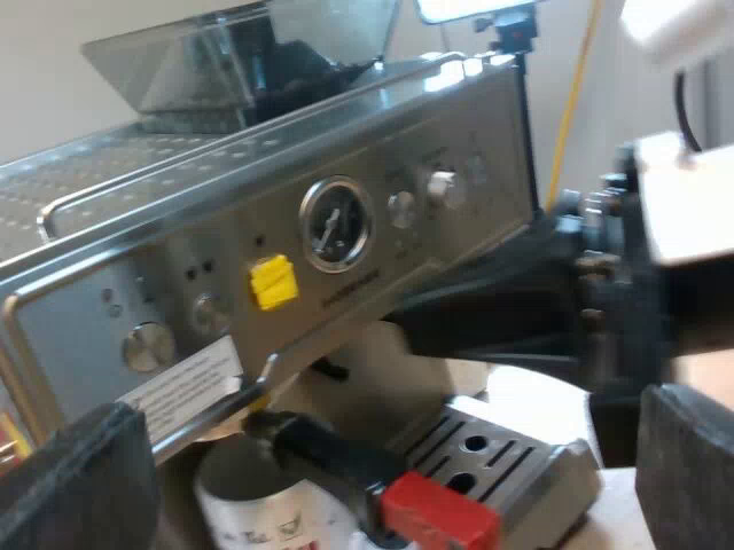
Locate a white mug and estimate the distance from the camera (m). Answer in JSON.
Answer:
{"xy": [256, 509], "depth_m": 0.367}

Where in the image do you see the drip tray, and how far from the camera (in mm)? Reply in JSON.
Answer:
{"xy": [504, 453], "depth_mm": 500}

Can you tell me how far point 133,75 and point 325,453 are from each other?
25.2 cm

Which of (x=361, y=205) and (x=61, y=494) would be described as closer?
(x=61, y=494)

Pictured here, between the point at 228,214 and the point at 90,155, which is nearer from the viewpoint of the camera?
the point at 228,214

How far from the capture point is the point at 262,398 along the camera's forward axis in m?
0.34

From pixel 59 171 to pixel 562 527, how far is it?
0.39 metres

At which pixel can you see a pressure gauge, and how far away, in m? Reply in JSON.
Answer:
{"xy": [335, 224], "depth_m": 0.324}

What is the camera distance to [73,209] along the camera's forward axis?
0.28 metres

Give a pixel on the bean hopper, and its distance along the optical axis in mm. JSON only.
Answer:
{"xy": [246, 52], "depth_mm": 346}

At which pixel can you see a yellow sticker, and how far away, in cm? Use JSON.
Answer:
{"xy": [272, 282], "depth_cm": 30.0}

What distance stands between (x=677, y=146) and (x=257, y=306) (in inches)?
6.86

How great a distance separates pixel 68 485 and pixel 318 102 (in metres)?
0.32

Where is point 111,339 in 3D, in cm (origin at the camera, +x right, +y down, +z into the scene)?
(-9.7, 1.7, 25.7)

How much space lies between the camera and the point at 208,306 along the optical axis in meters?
0.28

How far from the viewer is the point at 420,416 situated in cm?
55.7

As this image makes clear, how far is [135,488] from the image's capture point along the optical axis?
11.4cm

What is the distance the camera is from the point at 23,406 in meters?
0.24

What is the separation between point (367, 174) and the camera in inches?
13.06

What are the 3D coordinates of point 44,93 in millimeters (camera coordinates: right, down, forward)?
(-354, -212, 748)

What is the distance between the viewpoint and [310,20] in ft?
1.21

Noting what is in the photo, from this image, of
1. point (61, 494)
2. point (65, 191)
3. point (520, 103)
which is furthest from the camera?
point (520, 103)
